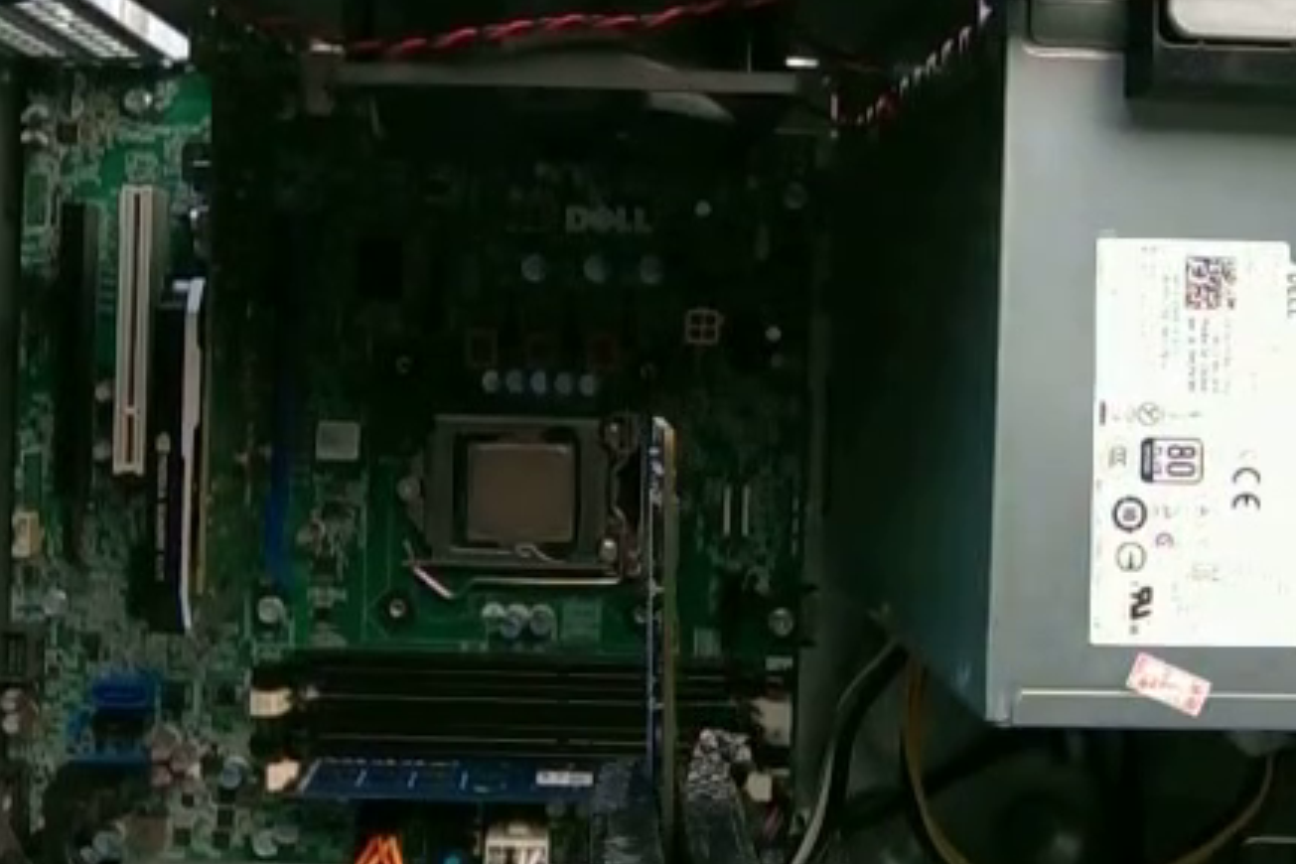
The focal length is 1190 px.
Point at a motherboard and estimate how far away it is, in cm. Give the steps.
Pixel: (350, 361)
Edge pixels: (16, 457), (813, 498)
Size in pixels = sqrt((813 - 16)^2 + (498 - 457)^2) = 798 px
Physical size: about 24.6 cm
Depth = focal length * physical size / size in pixels = 1190 * 24.6 / 798 = 36.7 cm
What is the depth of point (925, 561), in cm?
26.7
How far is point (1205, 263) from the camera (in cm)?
22.4
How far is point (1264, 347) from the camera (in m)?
0.224
